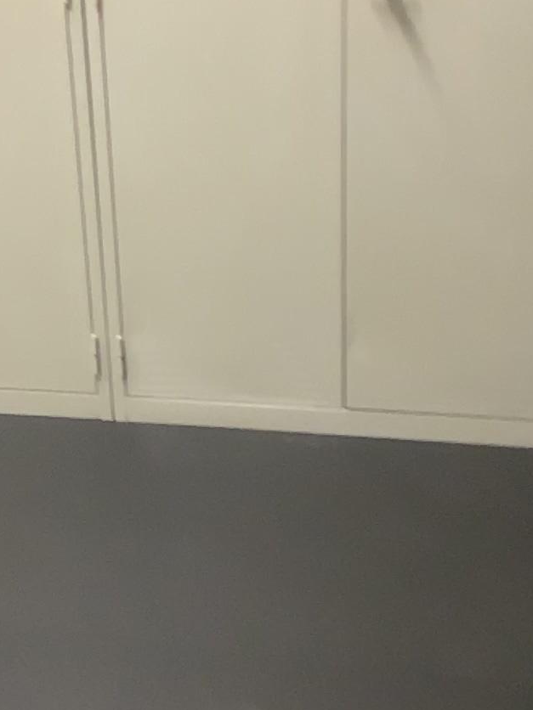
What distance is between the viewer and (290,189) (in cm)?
265

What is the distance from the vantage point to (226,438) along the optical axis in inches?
112

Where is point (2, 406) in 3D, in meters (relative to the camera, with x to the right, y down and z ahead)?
(-0.58, 0.11, 2.97)

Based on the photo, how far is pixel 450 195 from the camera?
2.60m

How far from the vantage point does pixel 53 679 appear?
2.16 meters

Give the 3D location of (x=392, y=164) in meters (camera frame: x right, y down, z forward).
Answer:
(0.24, -0.37, 2.59)

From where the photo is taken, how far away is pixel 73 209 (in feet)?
8.98

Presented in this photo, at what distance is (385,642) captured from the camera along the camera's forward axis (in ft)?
7.32

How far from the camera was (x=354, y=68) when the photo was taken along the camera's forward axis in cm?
252

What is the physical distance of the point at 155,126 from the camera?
263 centimetres

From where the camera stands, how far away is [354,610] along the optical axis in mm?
2305
